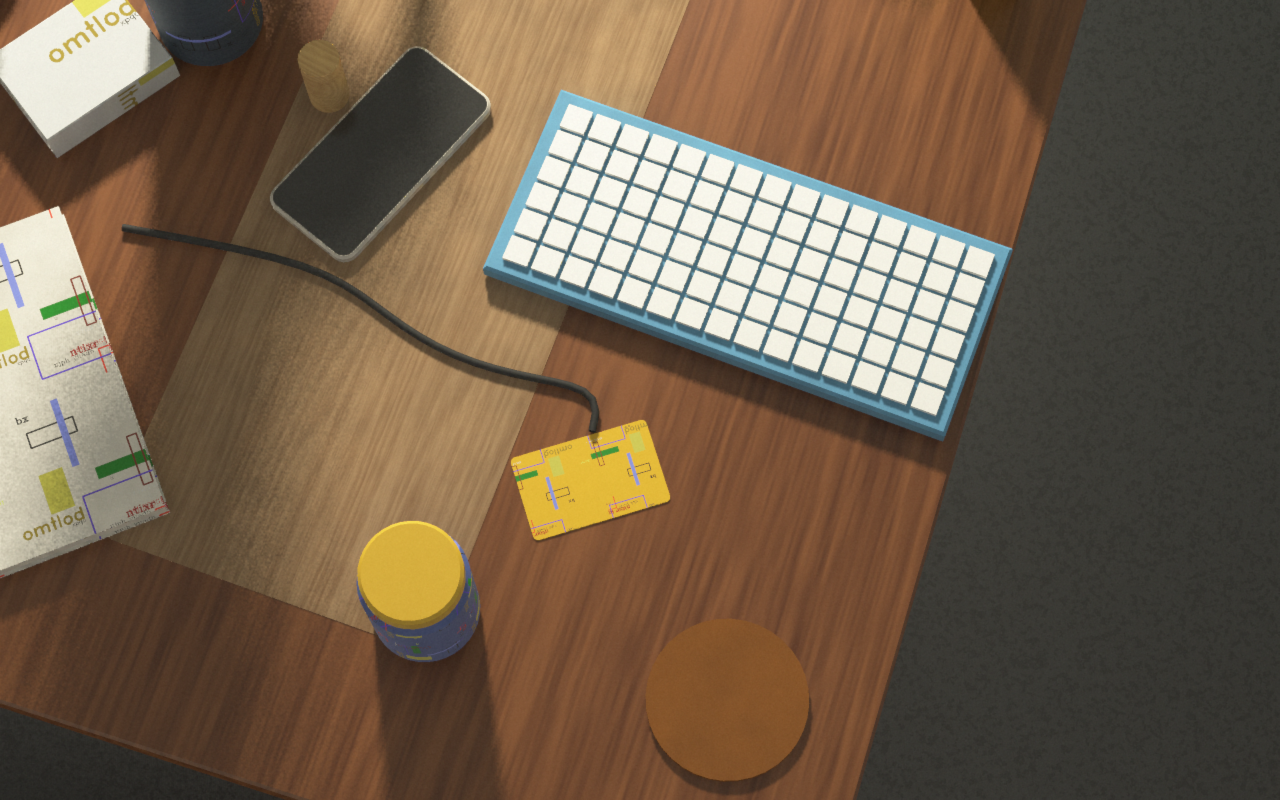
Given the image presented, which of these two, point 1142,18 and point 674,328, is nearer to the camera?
point 674,328

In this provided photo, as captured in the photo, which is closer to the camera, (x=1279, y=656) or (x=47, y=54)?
(x=47, y=54)

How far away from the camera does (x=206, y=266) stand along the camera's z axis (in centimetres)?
144.3

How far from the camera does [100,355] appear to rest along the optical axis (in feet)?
4.625

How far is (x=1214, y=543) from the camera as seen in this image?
2.253 meters

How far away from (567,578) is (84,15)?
1.557 feet

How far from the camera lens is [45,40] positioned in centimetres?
146.1

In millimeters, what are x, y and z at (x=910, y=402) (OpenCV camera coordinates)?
(163, 2, 1398)

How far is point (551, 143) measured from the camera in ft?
4.762

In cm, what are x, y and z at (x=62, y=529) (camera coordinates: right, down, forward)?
(-34.3, 7.7, 137.6)

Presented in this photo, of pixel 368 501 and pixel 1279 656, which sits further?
pixel 1279 656

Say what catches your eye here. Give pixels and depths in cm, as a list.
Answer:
- jar (418, 591): 127.8 cm
- coaster (727, 700): 135.3 cm

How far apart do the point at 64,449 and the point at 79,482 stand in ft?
0.076

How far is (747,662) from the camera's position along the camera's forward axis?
53.55 inches

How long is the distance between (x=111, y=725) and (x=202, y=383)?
0.704 feet

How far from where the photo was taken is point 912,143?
146.6 centimetres

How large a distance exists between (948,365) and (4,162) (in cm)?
60.7

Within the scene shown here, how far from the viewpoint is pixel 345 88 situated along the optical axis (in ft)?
4.794
